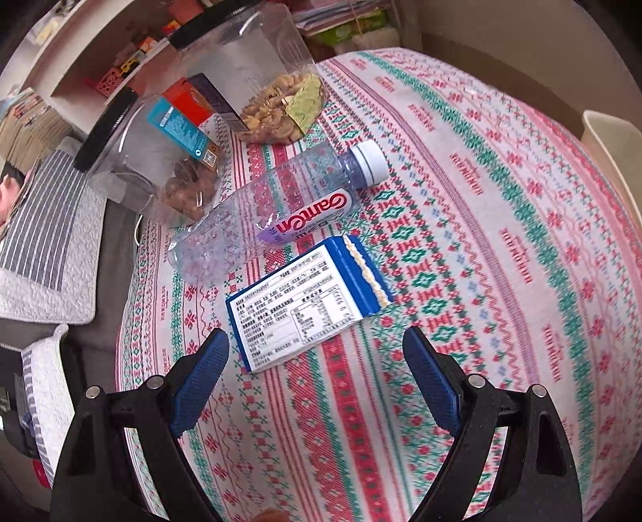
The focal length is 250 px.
est. distance the red box at pixel <186, 102> to the spot at <506, 273> ... 79 cm
the red box at pixel <186, 102>/the patterned tablecloth at pixel <461, 241> closer to camera ... The patterned tablecloth
proximity winner the spot at <151, 371> vs the spot at <258, 460> ... The spot at <258, 460>
viewer distance to the spot at <416, 176> ... 17 cm
